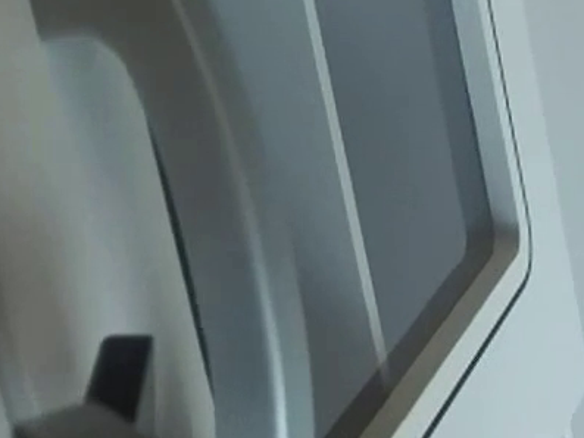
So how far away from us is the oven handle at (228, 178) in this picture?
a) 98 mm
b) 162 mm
b

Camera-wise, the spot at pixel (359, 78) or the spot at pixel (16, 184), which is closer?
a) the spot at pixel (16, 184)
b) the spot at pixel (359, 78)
a

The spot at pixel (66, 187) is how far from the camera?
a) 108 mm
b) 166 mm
b

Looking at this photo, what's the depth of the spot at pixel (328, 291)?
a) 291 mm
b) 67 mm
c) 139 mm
a

